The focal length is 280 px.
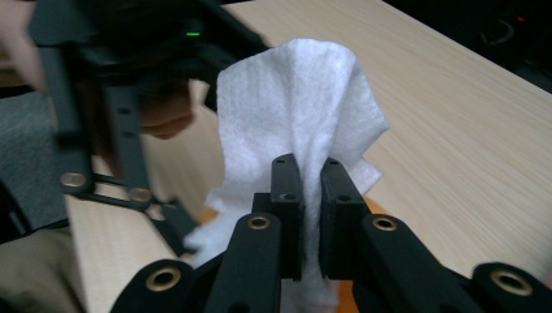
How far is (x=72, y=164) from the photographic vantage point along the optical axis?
10.2 centimetres

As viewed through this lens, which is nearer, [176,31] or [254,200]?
[254,200]

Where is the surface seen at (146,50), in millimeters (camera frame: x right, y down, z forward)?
(-56, -46, 122)

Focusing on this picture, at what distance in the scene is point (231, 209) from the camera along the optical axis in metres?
0.117

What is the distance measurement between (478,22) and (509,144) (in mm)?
1433

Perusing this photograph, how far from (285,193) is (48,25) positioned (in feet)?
0.369

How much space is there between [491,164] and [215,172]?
0.956 ft

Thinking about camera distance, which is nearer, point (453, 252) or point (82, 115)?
point (82, 115)

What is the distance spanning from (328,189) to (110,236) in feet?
0.663

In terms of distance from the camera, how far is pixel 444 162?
0.298 metres

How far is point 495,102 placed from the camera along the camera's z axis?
0.380 m

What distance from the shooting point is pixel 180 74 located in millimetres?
140

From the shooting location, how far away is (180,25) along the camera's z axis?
0.435 feet

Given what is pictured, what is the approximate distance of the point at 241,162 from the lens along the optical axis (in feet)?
0.381

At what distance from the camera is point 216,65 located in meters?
0.137

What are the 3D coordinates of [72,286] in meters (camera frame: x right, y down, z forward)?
(-0.199, 0.127, 0.274)

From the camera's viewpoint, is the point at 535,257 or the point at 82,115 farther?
the point at 535,257
